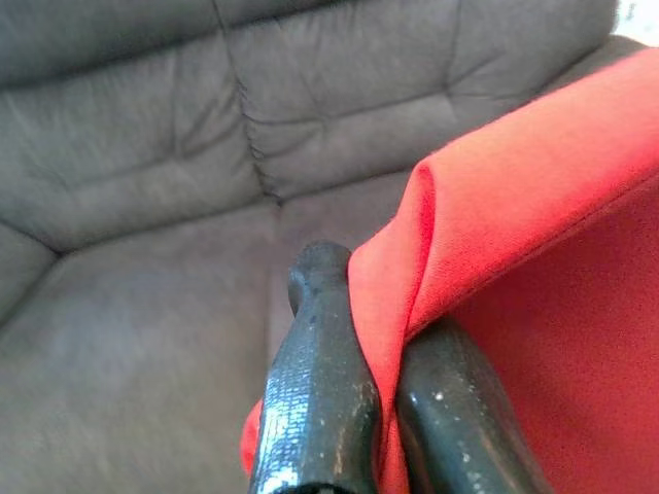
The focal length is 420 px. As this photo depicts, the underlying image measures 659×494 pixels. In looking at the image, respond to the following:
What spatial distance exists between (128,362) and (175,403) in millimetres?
99

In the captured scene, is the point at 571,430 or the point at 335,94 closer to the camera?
the point at 571,430

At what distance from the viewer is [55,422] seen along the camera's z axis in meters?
0.503

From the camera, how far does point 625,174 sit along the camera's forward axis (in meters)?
0.059

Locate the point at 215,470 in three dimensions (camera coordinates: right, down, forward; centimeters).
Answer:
(-12.8, 24.8, 45.7)

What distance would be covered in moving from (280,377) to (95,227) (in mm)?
902

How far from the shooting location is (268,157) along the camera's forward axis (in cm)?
80.1

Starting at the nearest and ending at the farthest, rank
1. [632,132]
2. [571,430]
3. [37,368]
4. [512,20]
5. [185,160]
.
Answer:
[632,132] → [571,430] → [37,368] → [512,20] → [185,160]

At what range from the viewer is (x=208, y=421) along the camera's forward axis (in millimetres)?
478

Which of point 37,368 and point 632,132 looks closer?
point 632,132

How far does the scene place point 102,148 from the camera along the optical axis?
0.772 metres

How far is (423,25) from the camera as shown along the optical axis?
701mm

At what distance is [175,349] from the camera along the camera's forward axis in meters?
0.542

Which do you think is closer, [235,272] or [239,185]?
[235,272]

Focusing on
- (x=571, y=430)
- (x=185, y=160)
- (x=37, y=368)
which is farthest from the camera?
(x=185, y=160)

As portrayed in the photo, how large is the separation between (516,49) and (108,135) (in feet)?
2.420

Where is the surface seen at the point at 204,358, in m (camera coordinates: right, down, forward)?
(-0.162, 0.143, 0.528)

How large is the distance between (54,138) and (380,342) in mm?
904

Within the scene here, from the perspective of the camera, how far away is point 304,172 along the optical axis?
79.7 cm

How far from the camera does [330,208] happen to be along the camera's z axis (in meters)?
0.735

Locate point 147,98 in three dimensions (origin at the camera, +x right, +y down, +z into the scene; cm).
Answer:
(-33.4, -26.8, 75.3)

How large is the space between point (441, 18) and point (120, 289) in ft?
2.277

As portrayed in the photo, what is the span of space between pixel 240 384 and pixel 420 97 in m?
0.560
